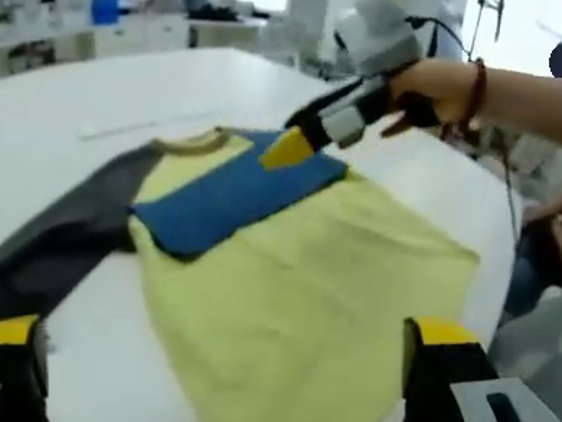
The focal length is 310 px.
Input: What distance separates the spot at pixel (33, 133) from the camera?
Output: about 378 millimeters
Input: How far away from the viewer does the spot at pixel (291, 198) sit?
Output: about 365 millimeters
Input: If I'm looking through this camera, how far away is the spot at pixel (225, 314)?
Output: about 231 millimeters
